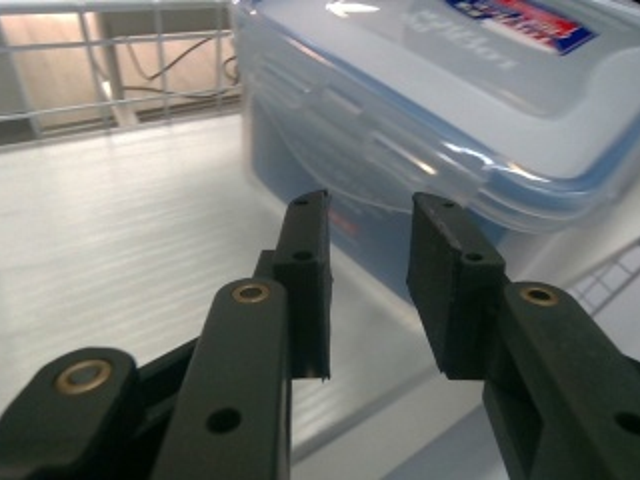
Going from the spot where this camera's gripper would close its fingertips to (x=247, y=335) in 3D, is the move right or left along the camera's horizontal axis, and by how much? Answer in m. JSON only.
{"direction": "left", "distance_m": 0.026}

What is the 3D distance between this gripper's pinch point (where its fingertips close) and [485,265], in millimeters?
40

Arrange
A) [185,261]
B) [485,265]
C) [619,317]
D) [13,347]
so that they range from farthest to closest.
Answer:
[619,317], [185,261], [13,347], [485,265]

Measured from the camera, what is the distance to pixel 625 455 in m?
0.04

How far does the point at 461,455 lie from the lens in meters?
0.32

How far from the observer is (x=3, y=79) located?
1.33 m

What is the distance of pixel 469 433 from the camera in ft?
1.07

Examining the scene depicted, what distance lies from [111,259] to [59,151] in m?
0.06

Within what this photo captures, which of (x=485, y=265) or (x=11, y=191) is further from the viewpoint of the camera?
(x=11, y=191)

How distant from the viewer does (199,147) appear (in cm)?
19.1

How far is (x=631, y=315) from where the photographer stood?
1.419 feet

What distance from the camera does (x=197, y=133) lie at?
197 mm

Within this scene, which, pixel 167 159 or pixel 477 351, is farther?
pixel 167 159

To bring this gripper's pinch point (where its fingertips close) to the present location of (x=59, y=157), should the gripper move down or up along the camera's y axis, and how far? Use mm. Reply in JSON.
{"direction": "up", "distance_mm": 34}

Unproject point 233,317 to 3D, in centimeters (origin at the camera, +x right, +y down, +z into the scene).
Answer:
(-1.4, 1.2, 7.0)

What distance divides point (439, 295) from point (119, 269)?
0.11m

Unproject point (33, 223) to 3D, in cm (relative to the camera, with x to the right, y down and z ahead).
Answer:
(-9.6, -0.6, 15.0)

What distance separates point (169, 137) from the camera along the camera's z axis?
193 mm

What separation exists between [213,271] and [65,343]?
0.152ft

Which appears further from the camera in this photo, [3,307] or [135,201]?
[135,201]

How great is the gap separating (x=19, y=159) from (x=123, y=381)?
148mm

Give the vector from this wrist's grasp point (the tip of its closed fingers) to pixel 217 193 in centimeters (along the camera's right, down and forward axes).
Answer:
(-5.6, -2.0, 6.2)

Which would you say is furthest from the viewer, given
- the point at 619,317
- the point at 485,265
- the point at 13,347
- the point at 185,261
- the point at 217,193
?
the point at 619,317

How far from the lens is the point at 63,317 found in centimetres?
12.9

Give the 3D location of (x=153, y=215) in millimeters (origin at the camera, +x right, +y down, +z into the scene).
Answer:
(-60, -9, 160)
